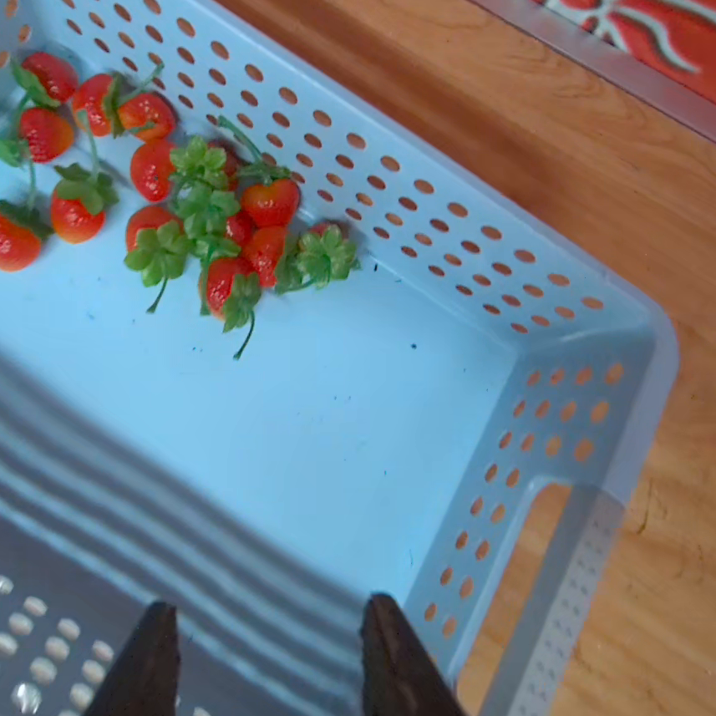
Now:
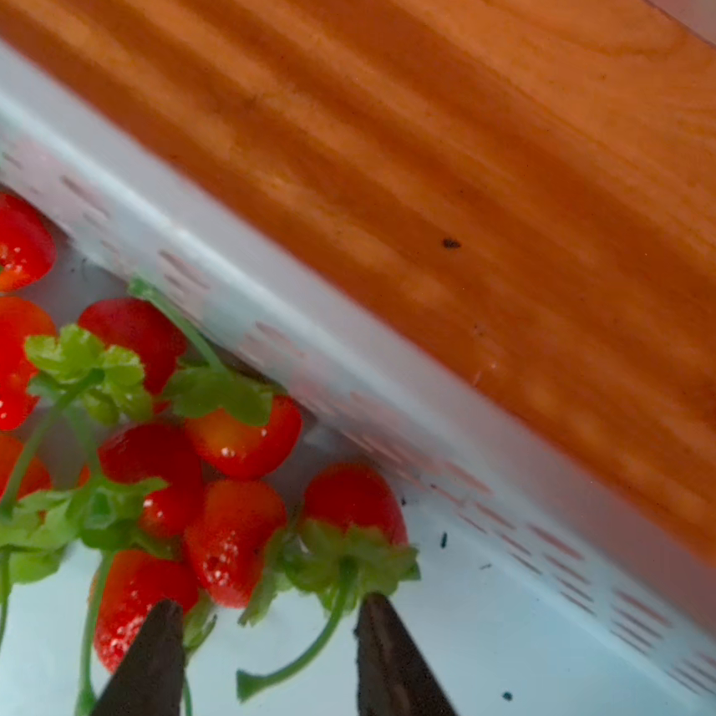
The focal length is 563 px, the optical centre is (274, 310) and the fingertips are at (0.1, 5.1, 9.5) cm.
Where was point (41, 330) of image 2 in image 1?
[176, 147]
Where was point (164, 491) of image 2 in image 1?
[237, 219]
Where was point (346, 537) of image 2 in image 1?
[322, 239]
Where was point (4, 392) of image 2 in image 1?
[157, 179]
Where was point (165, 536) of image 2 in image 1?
[235, 243]
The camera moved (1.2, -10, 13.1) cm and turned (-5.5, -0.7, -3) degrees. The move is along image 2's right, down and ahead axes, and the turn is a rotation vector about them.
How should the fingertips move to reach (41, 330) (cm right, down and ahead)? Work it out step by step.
In image 1: (176, 147)
Lens distortion: small, but non-square pixels can throw off triangulation
Depth ~ 12.5 cm
Right of the camera = (x - centre x) * depth / focal length = (41 - 274) * 12.5 / 563 = -5.2 cm
Down from the camera = (y - centre y) * depth / focal length = (330 - 310) * 12.5 / 563 = 0.4 cm
Offset = (right, down, depth) - fingertips = (-5.2, 0.4, 12.5) - (0.1, 5.1, 9.5) = (-5.3, -4.7, 3.0) cm
Between the fingers? no
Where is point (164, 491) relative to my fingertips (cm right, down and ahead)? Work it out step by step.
In image 1: (237, 219)
Lens distortion: small
Corrected for the turn = (237, 219) rotated by (5.5, 0.7, 3) degrees = (250, 161)
Parallax in y = 161 - 491 = -330 px
Pixels from centre = 161 - 310 = -149 px
Depth = (focal length * move down - pixels from centre * move ahead) / parallax = (563 * (-10) - (-149) * 13.1) / (-330) = (-5630 - (-1951.9)) / (-330) = -3678.1 / (-330) = 11.1 cm
Right of the camera ~ -2.2 cm
Down from the camera ~ 3.4 cm
Offset = (right, down, depth) - fingertips = (-2.2, 3.4, 11.1) - (0.1, 5.1, 9.5) = (-2.3, -1.7, 1.6) cm
Between the fingers? no
